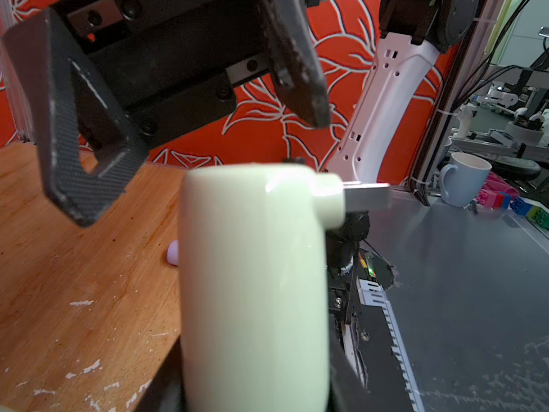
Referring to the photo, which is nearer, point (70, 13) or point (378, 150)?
point (70, 13)

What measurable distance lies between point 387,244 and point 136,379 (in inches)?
17.97

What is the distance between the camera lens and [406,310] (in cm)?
47.3

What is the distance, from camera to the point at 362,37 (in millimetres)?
634

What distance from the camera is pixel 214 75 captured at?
0.453ft

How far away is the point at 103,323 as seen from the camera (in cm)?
37.6

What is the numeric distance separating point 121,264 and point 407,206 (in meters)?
0.603

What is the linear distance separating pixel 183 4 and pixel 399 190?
74.7cm

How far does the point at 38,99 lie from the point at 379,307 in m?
0.473

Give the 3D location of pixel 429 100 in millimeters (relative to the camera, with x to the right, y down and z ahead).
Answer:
(342, -222, 674)

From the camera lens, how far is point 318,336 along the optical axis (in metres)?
0.073

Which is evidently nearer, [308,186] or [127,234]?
[308,186]

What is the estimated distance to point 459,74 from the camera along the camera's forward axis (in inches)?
24.65

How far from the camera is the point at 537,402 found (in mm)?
391

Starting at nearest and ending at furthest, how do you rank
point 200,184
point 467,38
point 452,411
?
point 200,184 → point 452,411 → point 467,38

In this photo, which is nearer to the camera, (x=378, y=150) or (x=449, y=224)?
(x=378, y=150)

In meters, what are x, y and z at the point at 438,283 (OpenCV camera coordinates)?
(0.268, 0.116, 0.530)

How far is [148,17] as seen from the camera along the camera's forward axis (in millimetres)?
116

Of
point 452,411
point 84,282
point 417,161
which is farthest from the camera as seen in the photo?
point 417,161

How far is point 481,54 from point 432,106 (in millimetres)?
123

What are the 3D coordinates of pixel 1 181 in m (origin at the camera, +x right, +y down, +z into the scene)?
(-0.547, -0.046, 0.570)

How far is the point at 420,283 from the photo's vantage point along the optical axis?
1.718 ft

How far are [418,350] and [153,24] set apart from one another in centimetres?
45.6
